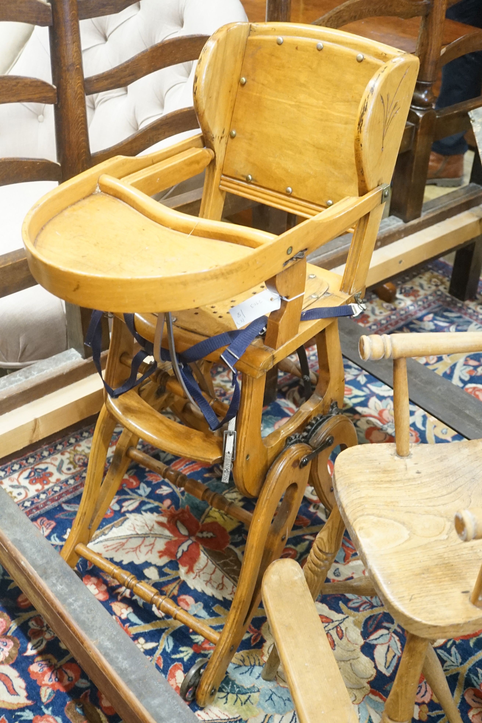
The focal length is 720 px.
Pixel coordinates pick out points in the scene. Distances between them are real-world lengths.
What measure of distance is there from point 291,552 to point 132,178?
0.93 metres

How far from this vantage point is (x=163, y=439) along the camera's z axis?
51.4 inches

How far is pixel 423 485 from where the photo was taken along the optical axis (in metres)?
1.21

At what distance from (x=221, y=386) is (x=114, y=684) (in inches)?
43.4

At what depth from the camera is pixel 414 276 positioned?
274 centimetres

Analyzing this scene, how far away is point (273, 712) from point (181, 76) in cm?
161

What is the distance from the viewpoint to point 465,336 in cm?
117

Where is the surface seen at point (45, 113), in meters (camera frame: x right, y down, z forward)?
(-0.62, -0.78, 2.25)

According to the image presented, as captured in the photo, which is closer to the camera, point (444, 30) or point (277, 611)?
point (277, 611)

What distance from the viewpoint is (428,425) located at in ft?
6.82

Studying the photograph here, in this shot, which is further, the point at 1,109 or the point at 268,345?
the point at 1,109

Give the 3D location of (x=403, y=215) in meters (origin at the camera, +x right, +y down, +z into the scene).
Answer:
(0.52, -0.47, 2.31)

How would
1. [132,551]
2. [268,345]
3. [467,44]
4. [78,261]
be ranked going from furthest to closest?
1. [467,44]
2. [132,551]
3. [268,345]
4. [78,261]

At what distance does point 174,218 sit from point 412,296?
5.41 ft

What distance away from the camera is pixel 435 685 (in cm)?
122

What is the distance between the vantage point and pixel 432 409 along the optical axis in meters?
1.72

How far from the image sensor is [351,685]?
1.42 meters

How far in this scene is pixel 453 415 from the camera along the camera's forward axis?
1711 mm

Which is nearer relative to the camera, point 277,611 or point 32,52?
point 277,611

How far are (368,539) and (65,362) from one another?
0.94m

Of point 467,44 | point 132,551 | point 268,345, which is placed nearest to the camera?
point 268,345

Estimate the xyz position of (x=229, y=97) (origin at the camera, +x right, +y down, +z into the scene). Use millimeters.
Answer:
(-23, -536, 1455)

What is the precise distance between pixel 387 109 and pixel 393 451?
0.59 metres
